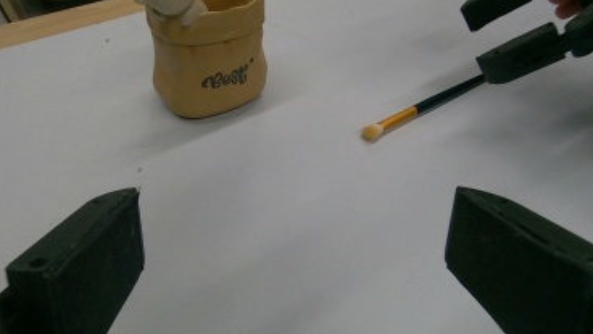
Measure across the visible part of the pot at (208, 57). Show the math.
True size: about 7.3 cm
Opposite edges: (155, 54), (263, 51)
Apparent size = sqrt((263 - 155)^2 + (54 - 51)^2) = 108 px
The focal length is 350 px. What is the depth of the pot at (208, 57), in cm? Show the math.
Depth = focal length * true size / apparent size = 350 * 7.3 / 108 = 23.7 cm
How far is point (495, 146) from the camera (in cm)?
24.5
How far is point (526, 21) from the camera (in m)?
0.350
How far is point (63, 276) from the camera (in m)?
0.063
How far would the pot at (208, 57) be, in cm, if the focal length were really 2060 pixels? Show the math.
Depth = focal length * true size / apparent size = 2060 * 7.3 / 108 = 139.2 cm
